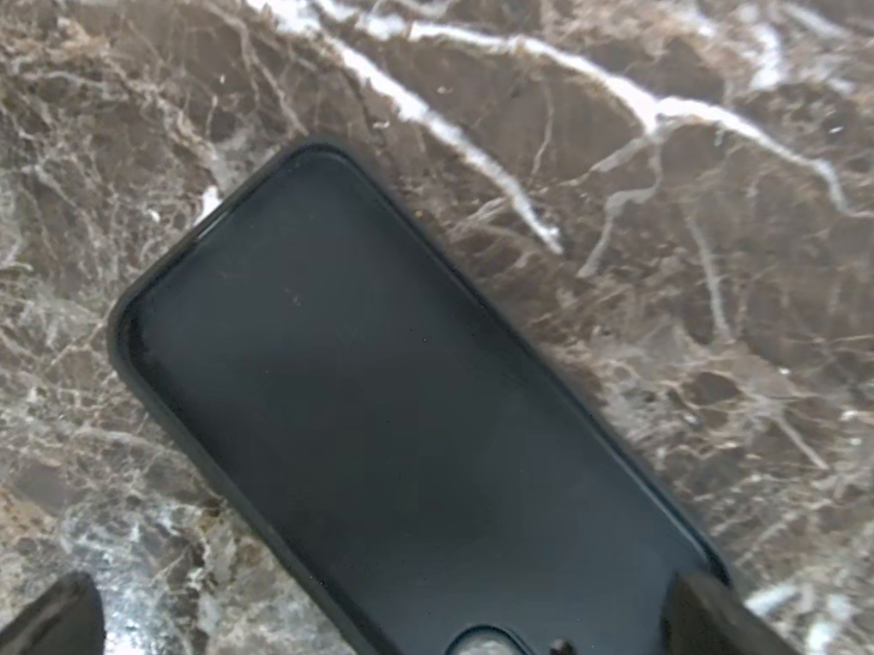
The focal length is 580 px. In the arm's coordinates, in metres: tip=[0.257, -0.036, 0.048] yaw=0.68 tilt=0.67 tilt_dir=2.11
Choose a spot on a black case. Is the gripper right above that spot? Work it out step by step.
Black case: pixel (405, 450)
Where the gripper would land: (359, 556)
Gap right in the image: about 0.011 m
Gap up in the image: about 0.022 m
Image right, in the arm's axes = (cos(yaw), sin(yaw)) = (cos(0.68), sin(0.68)) = (0.778, 0.629)
Image up, in the arm's axes = (-sin(yaw), cos(yaw)) = (-0.629, 0.778)
Move = gap right * image right + gap up * image up = 0.011 * (0.778, 0.629) + 0.022 * (-0.629, 0.778) = (-0.005, 0.024) m
Goal = tip + move = (0.257, -0.036) + (-0.005, 0.024) = (0.252, -0.012) m
Distance to move = sqrt((-0.005)^2 + 0.024^2) = 0.025 m
Lined up (within 0.02 m)? 0.025 >= 0.02, so no
